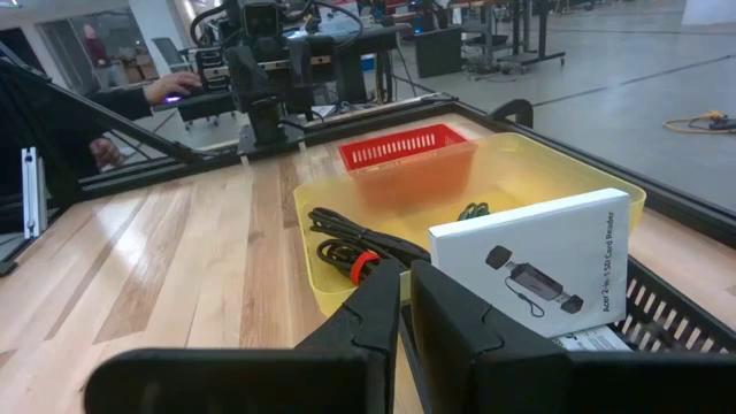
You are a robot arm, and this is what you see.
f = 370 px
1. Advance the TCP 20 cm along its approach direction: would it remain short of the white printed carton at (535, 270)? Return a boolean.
false
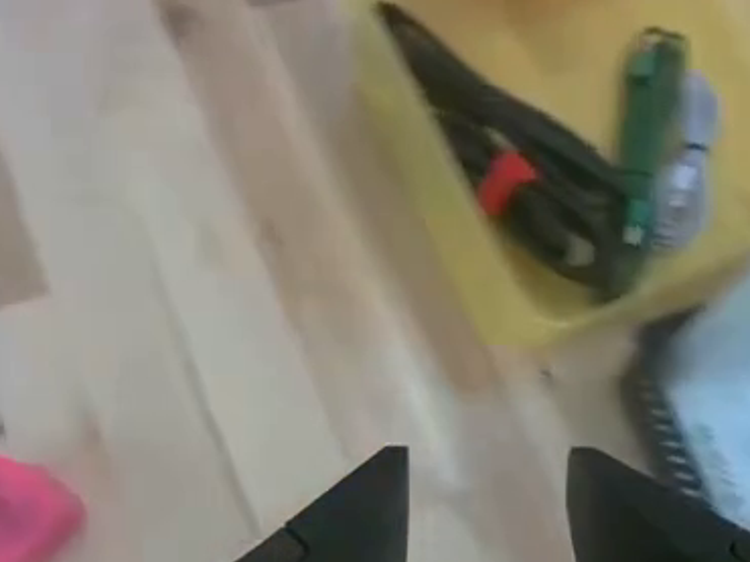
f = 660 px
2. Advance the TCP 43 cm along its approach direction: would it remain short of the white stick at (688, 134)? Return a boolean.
false
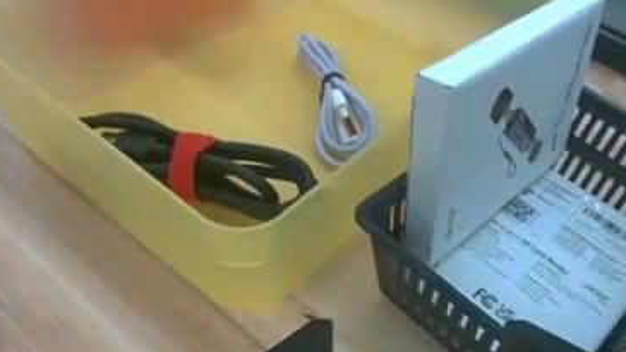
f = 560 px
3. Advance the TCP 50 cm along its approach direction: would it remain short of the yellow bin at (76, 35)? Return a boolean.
false
